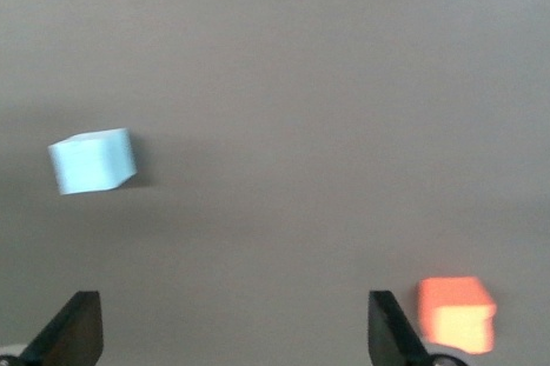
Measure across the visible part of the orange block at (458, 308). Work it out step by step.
Actual span: about 8.1 cm
Opposite edges: (458, 277), (458, 347)
Span in the image = 347 - 277 = 70 px
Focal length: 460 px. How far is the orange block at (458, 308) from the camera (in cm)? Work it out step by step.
Depth = focal length * actual span / span in the image = 460 * 8.1 / 70 = 53.2 cm
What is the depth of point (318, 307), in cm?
58.9
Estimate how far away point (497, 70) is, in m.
0.50
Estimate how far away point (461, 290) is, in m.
0.54
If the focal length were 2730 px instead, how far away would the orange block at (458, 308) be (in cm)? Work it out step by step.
Depth = focal length * actual span / span in the image = 2730 * 8.1 / 70 = 315.9 cm
